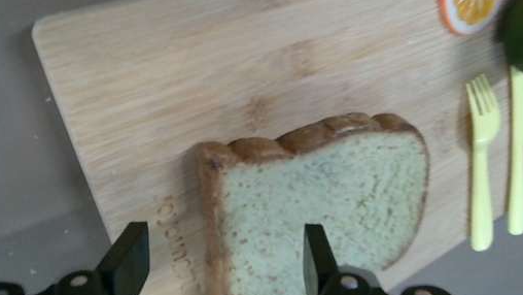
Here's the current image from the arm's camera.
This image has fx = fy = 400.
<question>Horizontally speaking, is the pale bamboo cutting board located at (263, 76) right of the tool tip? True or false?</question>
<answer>true</answer>
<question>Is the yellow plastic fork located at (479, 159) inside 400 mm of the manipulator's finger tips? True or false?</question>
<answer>true</answer>
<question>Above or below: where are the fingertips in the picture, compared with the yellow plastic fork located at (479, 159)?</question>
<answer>below</answer>
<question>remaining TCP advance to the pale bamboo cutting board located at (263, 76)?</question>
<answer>0.034 m</answer>
